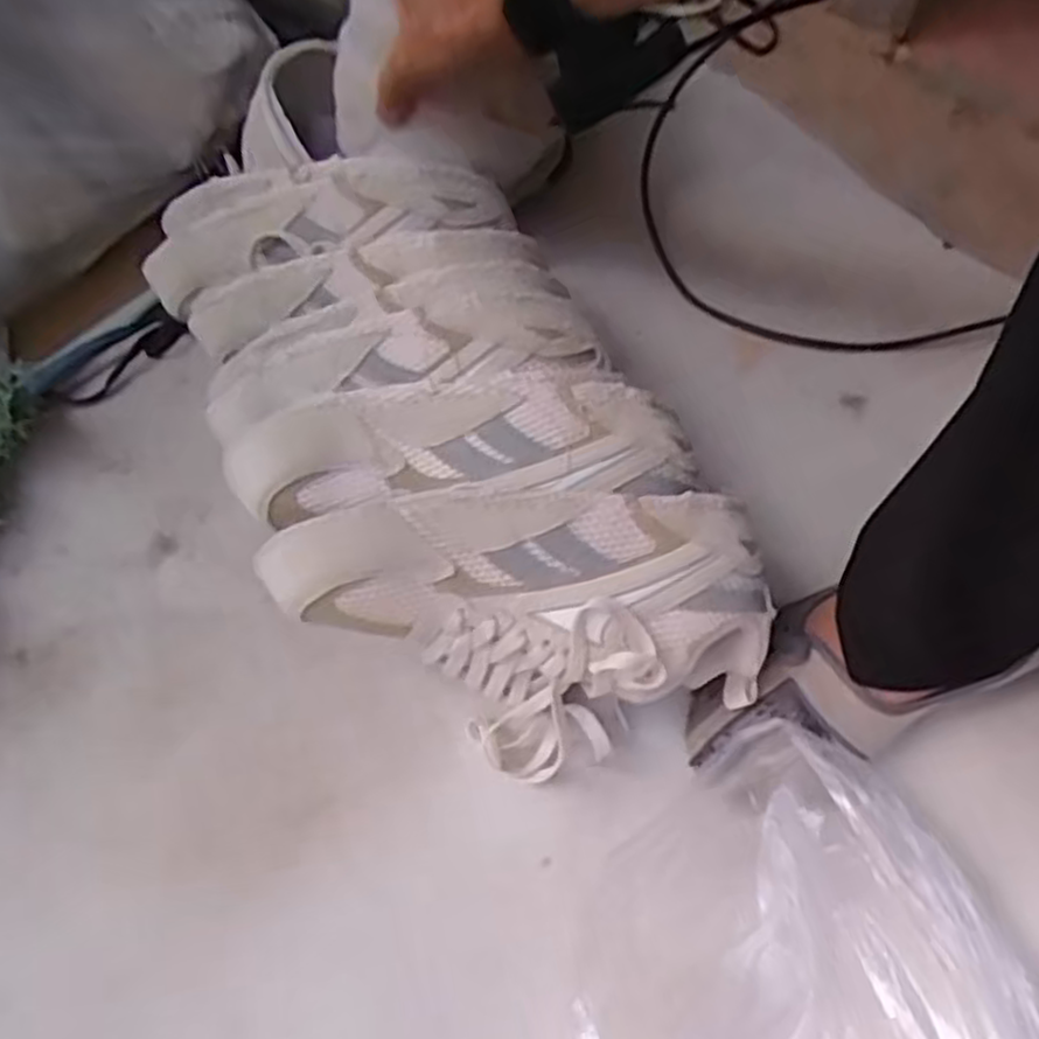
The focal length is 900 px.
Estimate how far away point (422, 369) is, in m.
0.416
